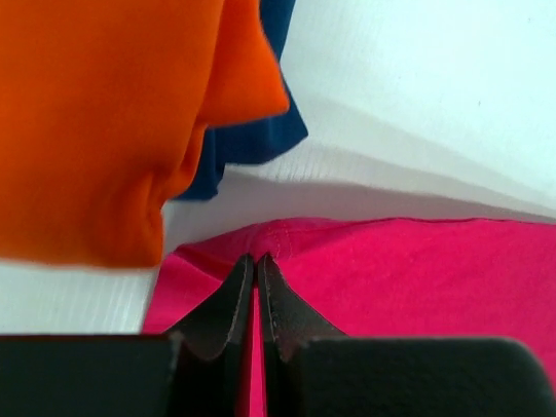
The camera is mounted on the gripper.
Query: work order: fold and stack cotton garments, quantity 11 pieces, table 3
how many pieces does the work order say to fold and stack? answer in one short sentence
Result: the work order says 11 pieces.
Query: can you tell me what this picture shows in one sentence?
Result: a black gripper is at the edge of a bright pink cloth on a white surface, with orange and navy blue fabric at the upper left.
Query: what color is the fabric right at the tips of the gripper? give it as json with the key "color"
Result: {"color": "pink"}
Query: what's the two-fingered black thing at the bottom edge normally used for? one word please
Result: gripping
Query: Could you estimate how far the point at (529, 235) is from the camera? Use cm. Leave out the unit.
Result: 23.4
